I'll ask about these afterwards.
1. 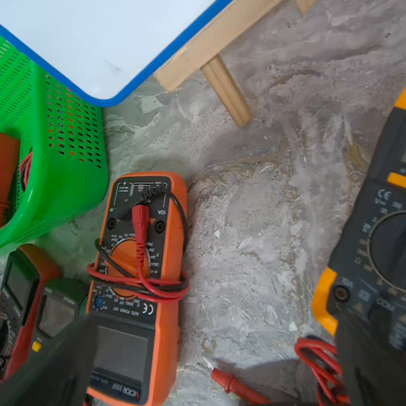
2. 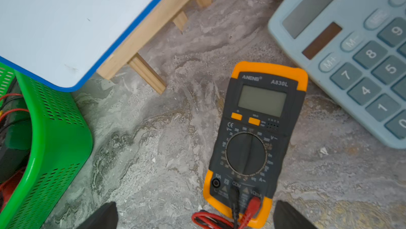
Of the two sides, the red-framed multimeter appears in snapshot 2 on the right.
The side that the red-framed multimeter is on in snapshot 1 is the left.
